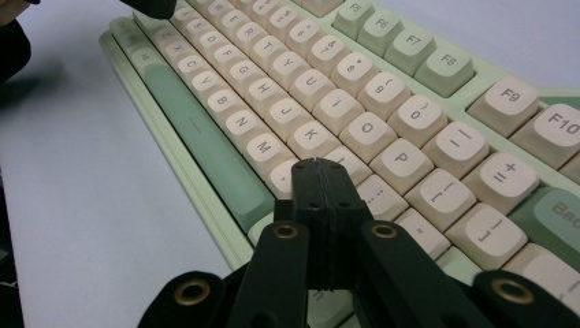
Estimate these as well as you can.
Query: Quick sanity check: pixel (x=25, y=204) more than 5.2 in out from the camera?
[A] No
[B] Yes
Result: B
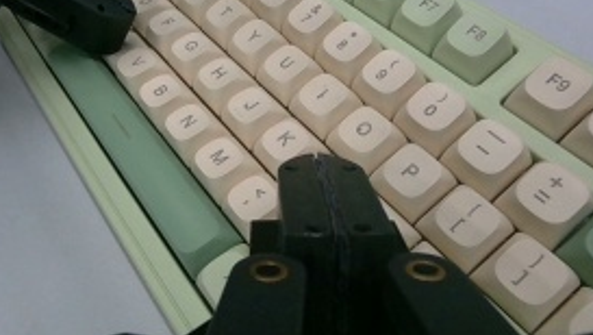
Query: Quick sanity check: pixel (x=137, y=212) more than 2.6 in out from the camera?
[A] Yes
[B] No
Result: A
